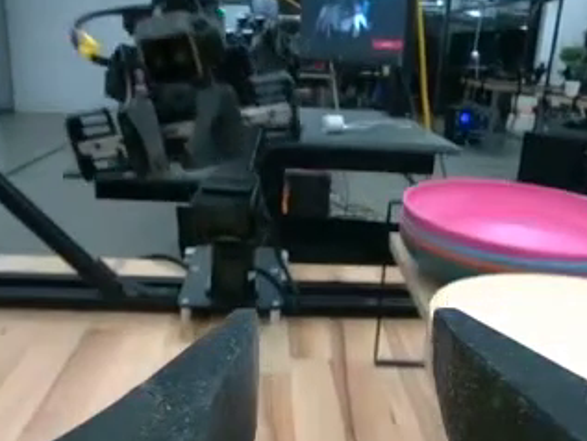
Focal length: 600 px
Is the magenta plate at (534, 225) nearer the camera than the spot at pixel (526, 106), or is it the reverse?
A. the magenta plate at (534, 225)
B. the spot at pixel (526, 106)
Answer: A.
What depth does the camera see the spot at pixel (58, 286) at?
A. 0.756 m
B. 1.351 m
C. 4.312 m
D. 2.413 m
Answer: A.
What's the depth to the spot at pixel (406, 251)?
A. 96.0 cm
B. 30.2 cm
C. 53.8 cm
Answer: C.
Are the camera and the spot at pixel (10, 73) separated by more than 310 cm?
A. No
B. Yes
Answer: B.
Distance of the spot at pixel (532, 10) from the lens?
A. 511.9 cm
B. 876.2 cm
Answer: A.
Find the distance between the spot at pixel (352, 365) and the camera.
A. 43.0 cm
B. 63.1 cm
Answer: B.
